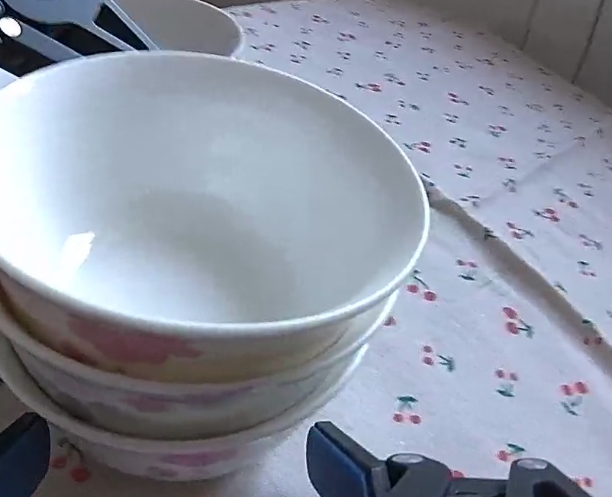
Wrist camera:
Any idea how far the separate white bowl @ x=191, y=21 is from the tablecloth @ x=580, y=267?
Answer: Somewhere around 27.0 centimetres.
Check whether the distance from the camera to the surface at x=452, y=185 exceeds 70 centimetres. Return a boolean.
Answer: False
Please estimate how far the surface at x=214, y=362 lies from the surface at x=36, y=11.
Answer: That's roughly 15.5 centimetres.
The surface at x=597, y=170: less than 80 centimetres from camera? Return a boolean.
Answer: True
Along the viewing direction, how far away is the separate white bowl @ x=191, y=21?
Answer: Its depth is about 33.9 centimetres.
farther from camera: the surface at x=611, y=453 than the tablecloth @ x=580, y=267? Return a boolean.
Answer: False
